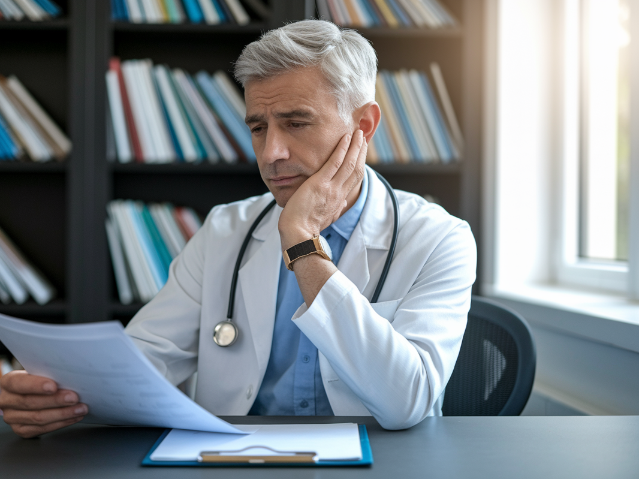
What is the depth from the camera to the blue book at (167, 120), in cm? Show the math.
Opposite edges: (152, 67), (179, 161)
True size parallel to the image plane ≈ 35.7 cm
Size in the image = √((179 − 152)² + (161 − 67)²) = 98 px
Focal length ≈ 570 px
Distance = focal length × true size / size in the image = 570 × 35.7 / 98 = 207.6 cm
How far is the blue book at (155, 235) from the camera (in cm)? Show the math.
Opposite edges: (142, 207), (169, 266)
True size parallel to the image plane ≈ 23.4 cm
Size in the image = √((169 − 142)² + (266 − 207)²) = 65 px
Distance = focal length × true size / size in the image = 570 × 23.4 / 65 = 205.2 cm
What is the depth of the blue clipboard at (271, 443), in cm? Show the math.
Opposite edges: (152, 448), (371, 448)
True size parallel to the image plane ≈ 24.2 cm
Size in the image = 371 − 152 = 219 px
Distance = focal length × true size / size in the image = 570 × 24.2 / 219 = 63.0 cm
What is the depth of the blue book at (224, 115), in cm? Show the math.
Opposite edges: (197, 72), (255, 158)
True size parallel to the image plane ≈ 37.4 cm
Size in the image = √((255 − 197)² + (158 − 72)²) = 104 px
Distance = focal length × true size / size in the image = 570 × 37.4 / 104 = 205.0 cm
